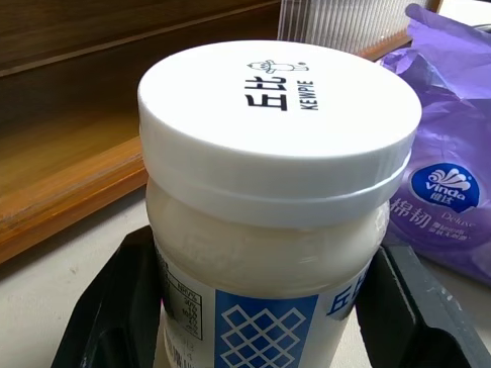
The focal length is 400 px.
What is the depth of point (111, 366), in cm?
7.2
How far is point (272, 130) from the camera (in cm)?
6.1
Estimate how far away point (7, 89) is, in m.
0.251
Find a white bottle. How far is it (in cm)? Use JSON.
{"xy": [277, 141], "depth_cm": 5.9}
